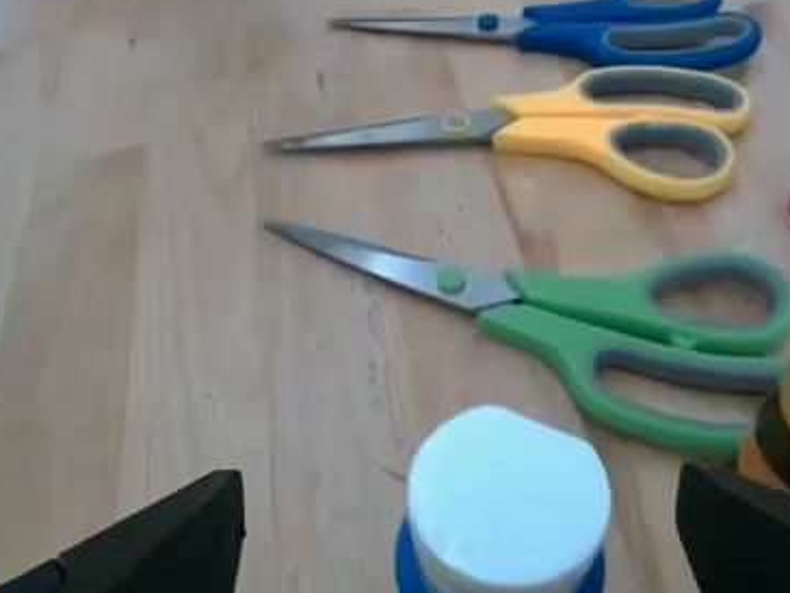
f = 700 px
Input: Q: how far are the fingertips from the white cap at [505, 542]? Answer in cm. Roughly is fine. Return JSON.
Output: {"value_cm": 2}
